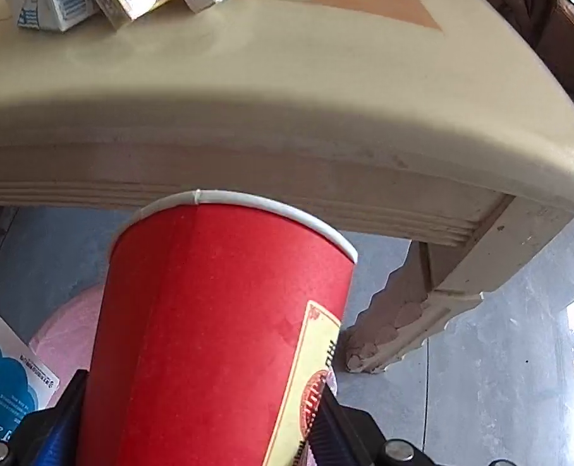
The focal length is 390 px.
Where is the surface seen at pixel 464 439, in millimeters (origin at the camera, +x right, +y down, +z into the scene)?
(314, 318, 528)

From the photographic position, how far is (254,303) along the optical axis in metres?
0.087

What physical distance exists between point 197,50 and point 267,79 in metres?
0.044

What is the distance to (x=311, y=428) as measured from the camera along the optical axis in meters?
0.096

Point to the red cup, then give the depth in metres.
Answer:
(201, 381), 0.077 metres

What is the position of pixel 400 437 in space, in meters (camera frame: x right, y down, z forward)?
(0.190, 0.300, 0.519)

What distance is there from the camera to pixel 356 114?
0.562 ft

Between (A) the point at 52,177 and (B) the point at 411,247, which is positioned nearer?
(A) the point at 52,177

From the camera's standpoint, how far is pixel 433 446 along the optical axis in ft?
1.695

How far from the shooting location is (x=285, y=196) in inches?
9.08

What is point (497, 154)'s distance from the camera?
0.180m

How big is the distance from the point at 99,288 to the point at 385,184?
0.808 feet

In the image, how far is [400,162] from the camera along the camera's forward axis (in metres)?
0.188

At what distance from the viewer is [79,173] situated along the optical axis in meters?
0.215

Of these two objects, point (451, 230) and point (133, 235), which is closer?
point (133, 235)

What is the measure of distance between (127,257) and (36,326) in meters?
0.582

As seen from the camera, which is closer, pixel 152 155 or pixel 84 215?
pixel 152 155

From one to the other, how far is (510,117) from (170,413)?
223 millimetres
